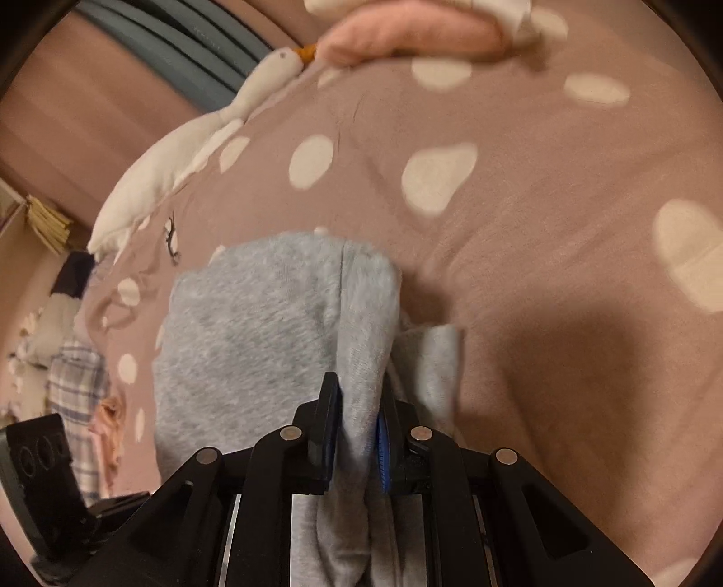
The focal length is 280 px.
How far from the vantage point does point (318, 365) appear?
122 millimetres

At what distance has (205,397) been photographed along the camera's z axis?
0.139 meters

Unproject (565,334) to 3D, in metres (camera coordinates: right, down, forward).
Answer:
(0.087, 0.011, 0.095)

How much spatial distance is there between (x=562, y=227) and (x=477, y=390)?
0.305ft

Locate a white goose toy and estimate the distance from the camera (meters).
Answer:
(190,149), 0.492 meters

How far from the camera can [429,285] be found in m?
0.145

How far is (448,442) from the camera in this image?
7.2 centimetres

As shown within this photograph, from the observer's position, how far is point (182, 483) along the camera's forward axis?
0.051 metres

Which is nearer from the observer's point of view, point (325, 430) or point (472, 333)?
point (325, 430)

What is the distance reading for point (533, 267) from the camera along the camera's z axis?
0.375 feet

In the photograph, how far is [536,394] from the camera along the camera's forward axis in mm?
94

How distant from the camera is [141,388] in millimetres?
401

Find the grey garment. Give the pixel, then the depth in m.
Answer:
(253, 339), 0.137 m

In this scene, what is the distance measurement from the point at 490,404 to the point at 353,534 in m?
0.079

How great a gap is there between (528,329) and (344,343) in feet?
0.265

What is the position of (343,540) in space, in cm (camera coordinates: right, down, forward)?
(-0.7, 9.3, 8.3)

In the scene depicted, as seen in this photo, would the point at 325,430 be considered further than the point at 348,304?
No

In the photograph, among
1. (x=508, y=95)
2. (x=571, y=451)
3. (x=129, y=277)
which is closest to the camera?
(x=571, y=451)

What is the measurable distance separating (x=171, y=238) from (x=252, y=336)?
43.2 centimetres
